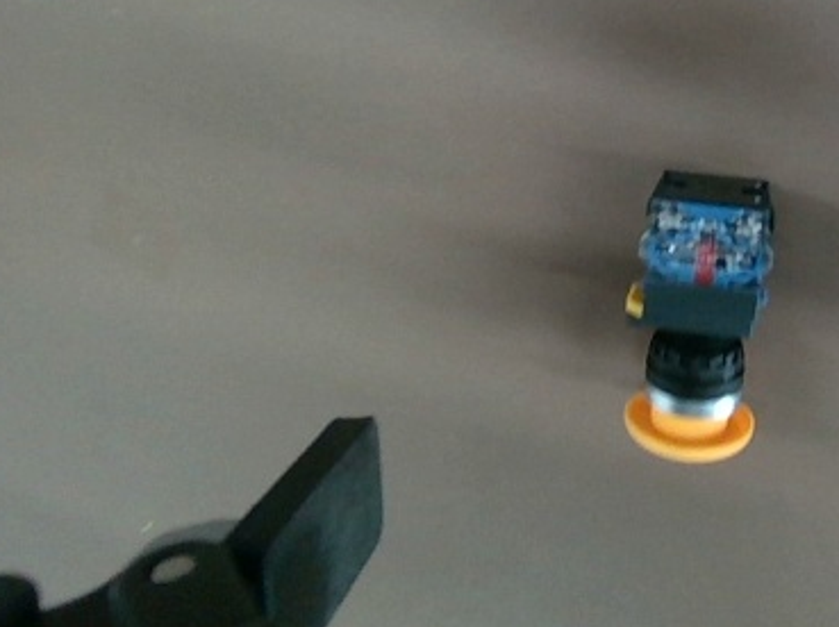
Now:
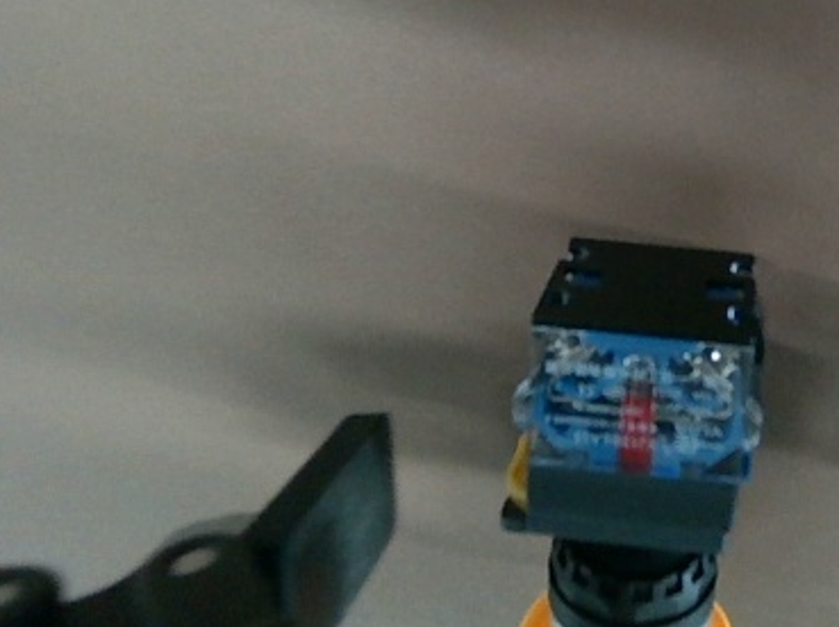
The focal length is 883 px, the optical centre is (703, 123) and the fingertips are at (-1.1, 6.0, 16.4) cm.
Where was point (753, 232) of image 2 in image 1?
[763, 168]
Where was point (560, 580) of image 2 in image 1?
[655, 362]
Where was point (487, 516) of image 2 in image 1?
[601, 350]
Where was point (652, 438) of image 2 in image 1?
[713, 265]
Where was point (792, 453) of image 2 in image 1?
[789, 304]
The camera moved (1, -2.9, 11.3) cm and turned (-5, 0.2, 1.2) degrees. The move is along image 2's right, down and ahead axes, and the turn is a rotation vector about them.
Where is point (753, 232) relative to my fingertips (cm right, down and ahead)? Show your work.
In image 1: (763, 168)
Lens distortion: small
Corrected for the turn = (763, 168) rotated by (5, -0.2, -1.2) degrees = (760, 90)
Parallax in y = 90 − 232 = -142 px
Pixels from centre = 90 − 123 = -33 px
Depth = (focal length × move down − pixels from centre × move ahead) ÷ parallax = (883 × (-2.9) − (-33) × 11.3) ÷ (-142) = (-2560.7 − (-372.9)) ÷ (-142) = -2187.8 ÷ (-142) = 15.4 cm
Right of the camera = (x − centre x) × depth ÷ focal length = (753 − 703) × 15.4 ÷ 883 = 0.9 cm
Down from the camera = (y − centre y) × depth ÷ focal length = (232 − 123) × 15.4 ÷ 883 = 1.9 cm
Offset = (right, down, depth) − fingertips = (0.9, 1.9, 15.4) − (-1.1, 6.0, 16.4) = (2.0, -4.1, -1.0) cm
Between the fingers? no
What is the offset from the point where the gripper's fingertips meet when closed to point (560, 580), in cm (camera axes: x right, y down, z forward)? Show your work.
In image 1: (655, 362)
Lens distortion: small
Corrected for the turn = (655, 362) rotated by (5, -0.2, -1.2) degrees = (657, 282)
Parallax in y = 282 − 580 = -298 px
Pixels from centre = 282 − 123 = 159 px
Depth = (focal length × move down − pixels from centre × move ahead) ÷ parallax = (883 × (-2.9) − 159 × 11.3) ÷ (-298) = (-2560.7 − 1796.7) ÷ (-298) = -4357.4 ÷ (-298) = 14.6 cm
Right of the camera = (x − centre x) × depth ÷ focal length = (560 − 703) × 14.6 ÷ 883 = -2.4 cm
Down from the camera = (y − centre y) × depth ÷ focal length = (580 − 123) × 14.6 ÷ 883 = 7.6 cm
Offset = (right, down, depth) − fingertips = (-2.4, 7.6, 14.6) − (-1.1, 6.0, 16.4) = (-1.3, 1.6, -1.8) cm
Between the fingers? maybe
